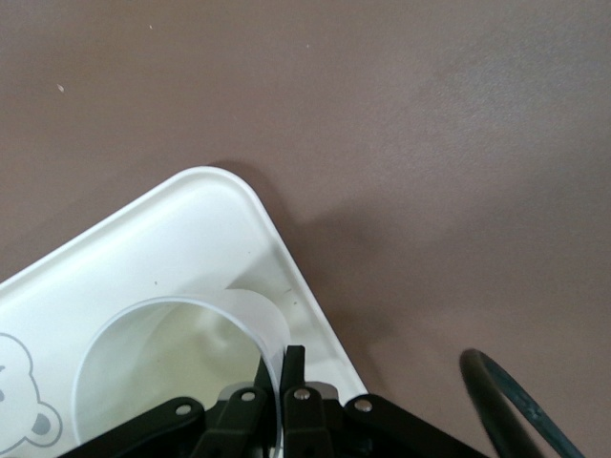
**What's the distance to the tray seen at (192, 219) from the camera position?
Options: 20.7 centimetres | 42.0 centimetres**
20.7 centimetres

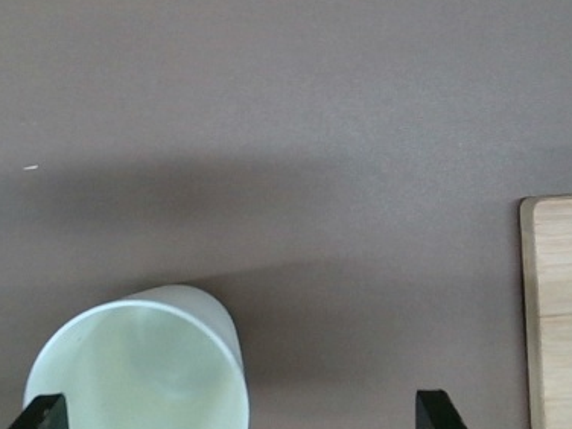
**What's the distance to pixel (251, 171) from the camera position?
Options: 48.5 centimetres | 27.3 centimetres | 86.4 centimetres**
27.3 centimetres

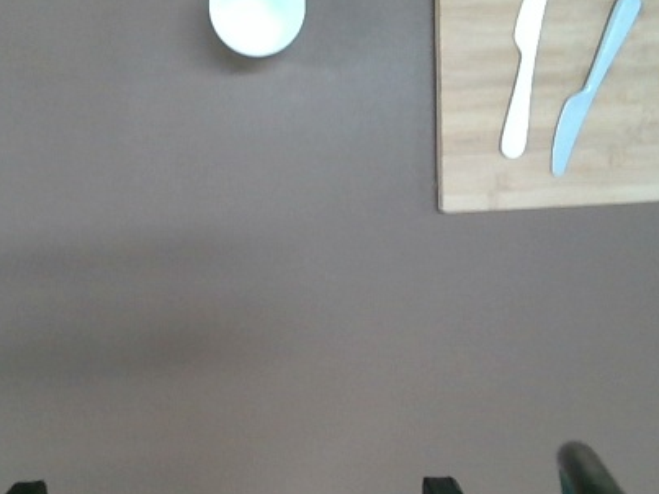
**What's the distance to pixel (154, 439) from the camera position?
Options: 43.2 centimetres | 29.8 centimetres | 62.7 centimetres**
62.7 centimetres

